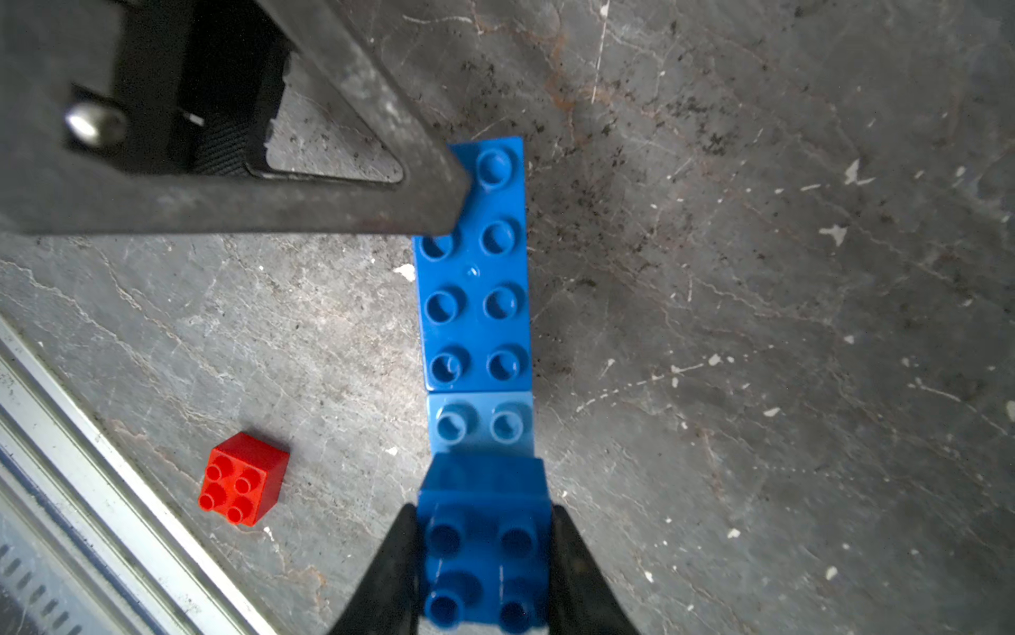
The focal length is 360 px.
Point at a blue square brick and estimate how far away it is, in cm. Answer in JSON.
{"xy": [477, 422], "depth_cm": 10.1}
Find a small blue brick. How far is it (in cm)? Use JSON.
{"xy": [473, 263], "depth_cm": 9.5}
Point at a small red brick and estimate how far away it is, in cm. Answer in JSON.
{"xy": [245, 472], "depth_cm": 18.0}
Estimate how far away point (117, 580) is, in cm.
22.0
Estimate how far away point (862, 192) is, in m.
0.16
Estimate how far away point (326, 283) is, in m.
0.18
